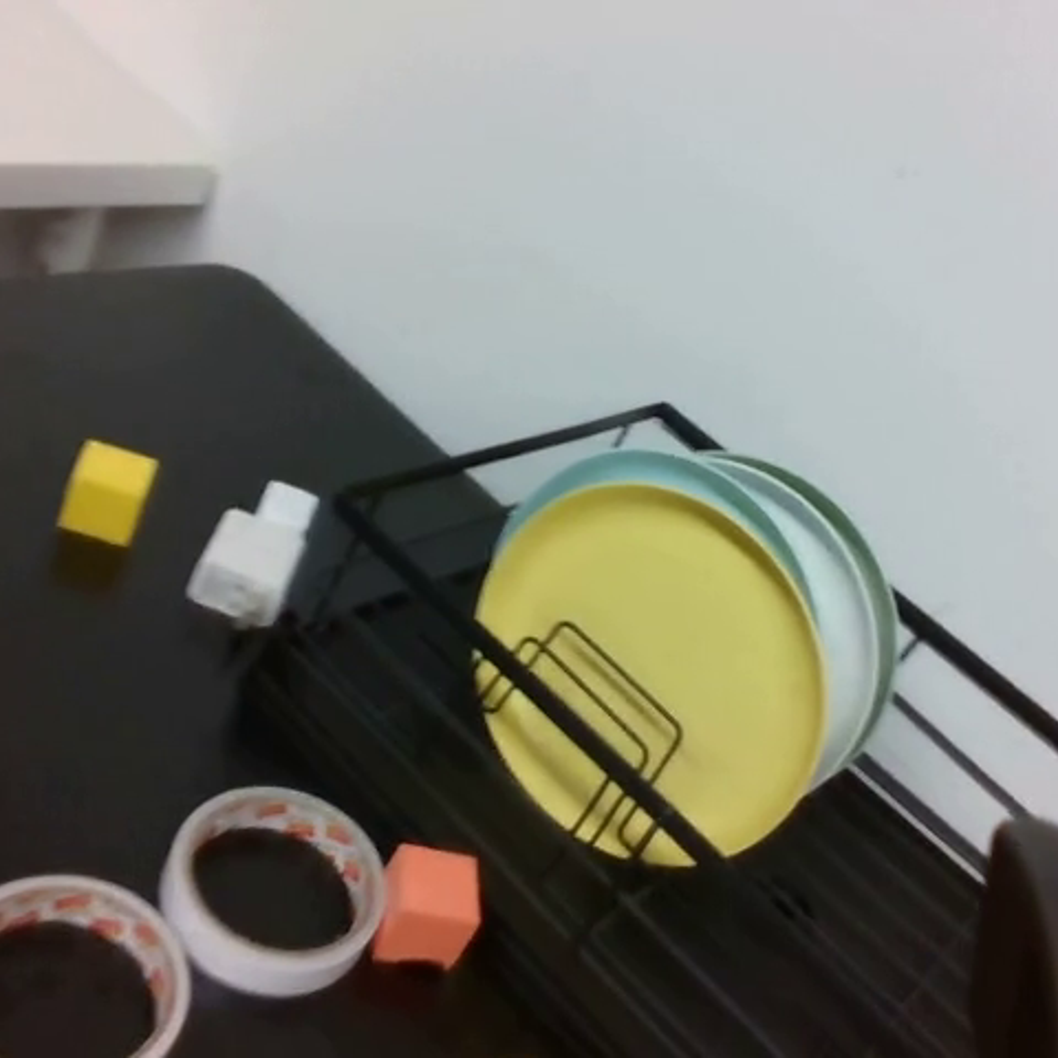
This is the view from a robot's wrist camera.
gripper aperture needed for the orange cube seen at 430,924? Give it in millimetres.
39 mm
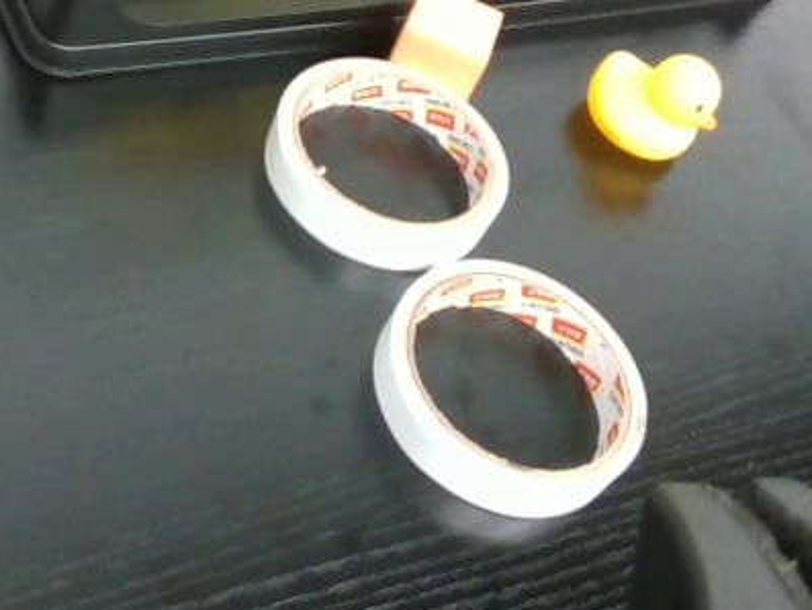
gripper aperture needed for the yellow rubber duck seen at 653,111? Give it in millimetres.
52 mm
